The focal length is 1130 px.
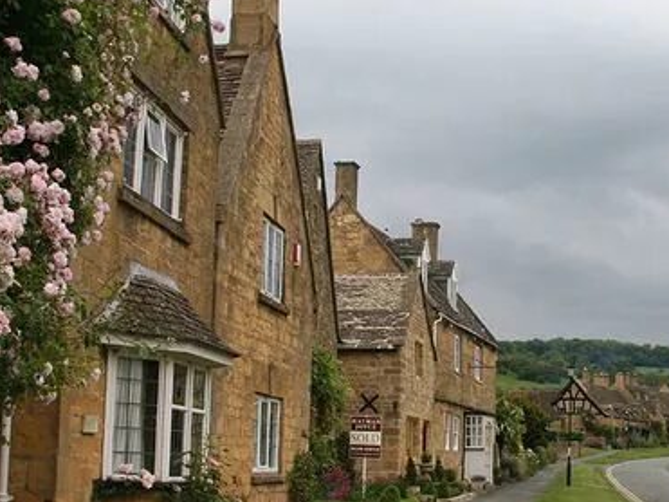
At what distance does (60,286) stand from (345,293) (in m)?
31.3

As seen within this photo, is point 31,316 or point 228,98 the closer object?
point 31,316

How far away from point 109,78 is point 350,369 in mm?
25906

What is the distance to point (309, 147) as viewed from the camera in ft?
114

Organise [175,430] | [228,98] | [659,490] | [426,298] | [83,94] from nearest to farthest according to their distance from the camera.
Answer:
[83,94], [175,430], [228,98], [426,298], [659,490]

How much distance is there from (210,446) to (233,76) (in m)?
7.43

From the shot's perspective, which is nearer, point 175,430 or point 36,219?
point 36,219

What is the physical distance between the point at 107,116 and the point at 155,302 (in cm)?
487

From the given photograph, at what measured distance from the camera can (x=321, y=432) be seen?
28539 millimetres

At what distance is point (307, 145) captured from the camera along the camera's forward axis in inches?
1371

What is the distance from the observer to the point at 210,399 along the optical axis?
52.1 ft

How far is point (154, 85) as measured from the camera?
1504 cm

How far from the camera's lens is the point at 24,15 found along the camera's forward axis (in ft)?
28.0

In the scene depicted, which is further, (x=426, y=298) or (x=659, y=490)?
(x=659, y=490)

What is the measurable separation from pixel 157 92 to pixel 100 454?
4832 millimetres

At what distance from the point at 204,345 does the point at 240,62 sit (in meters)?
7.31

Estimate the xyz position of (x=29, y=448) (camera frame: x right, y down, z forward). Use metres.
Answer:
(-3.24, 2.12, 12.41)

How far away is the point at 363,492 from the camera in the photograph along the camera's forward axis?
29899mm

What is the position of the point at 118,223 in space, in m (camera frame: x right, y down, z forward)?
(-2.58, -0.33, 13.87)

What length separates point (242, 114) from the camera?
19.0 metres

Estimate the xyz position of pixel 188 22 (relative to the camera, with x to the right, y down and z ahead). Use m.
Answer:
(-1.31, -2.06, 10.39)

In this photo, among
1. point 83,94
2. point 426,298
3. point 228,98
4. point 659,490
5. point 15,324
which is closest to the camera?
point 15,324

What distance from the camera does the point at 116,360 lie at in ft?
44.0
